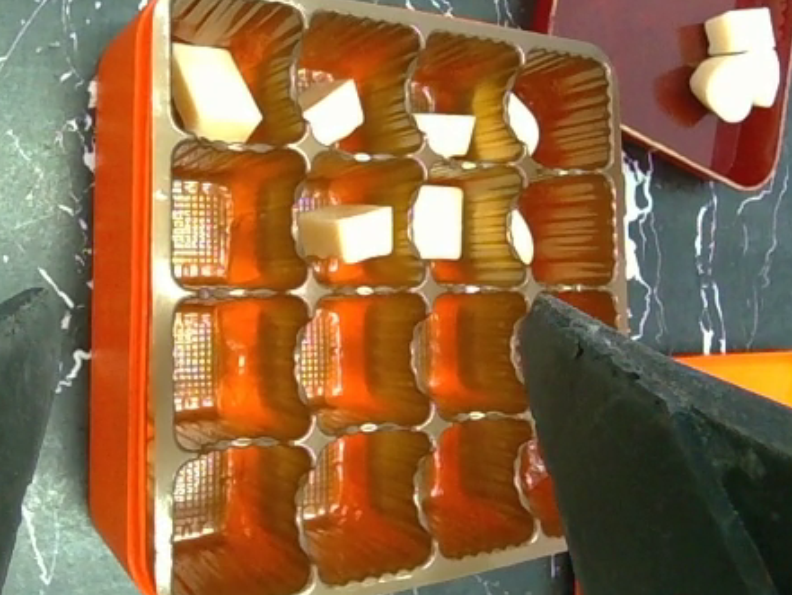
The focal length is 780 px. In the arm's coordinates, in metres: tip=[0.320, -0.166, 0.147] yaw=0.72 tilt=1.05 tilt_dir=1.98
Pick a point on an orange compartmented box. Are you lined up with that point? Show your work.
Orange compartmented box: pixel (354, 419)
Where the gripper would land if it went straight down: (174, 306)
Offset right in the picture ≈ 0.065 m
Offset up in the picture ≈ -0.037 m
Picture right, in the arm's axes = (cos(yaw), sin(yaw)) = (cos(0.72), sin(0.72)) = (0.752, 0.659)
Picture up, in the arm's axes = (-sin(yaw), cos(yaw)) = (-0.659, 0.752)
Move = offset right × picture right + offset up × picture up = 0.065 × (0.752, 0.659) + (-0.037) × (-0.659, 0.752) = (0.073, 0.015) m
New position = tip + move = (0.320, -0.166) + (0.073, 0.015) = (0.393, -0.151) m
Distance to move = √(0.073² + 0.015²) = 0.075 m
Lined up (within 0.02 m)? 0.075 ≥ 0.02, so no
